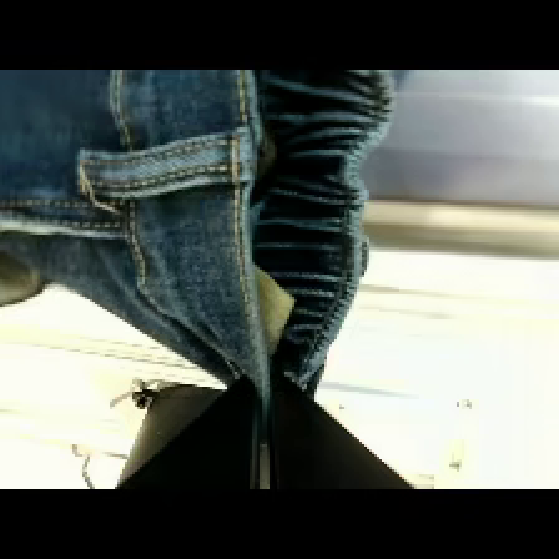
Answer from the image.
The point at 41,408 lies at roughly 47.8 centimeters from the camera.
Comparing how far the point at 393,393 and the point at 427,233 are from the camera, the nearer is the point at 427,233.
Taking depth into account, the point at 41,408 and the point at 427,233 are 35.0 centimeters apart.
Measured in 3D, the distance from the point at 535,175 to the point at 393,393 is 18.0 centimeters.
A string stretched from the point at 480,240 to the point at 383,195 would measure 5.2 centimeters.
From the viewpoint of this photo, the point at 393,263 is 29.0 centimeters away.
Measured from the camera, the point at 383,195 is 25.9 centimeters away.
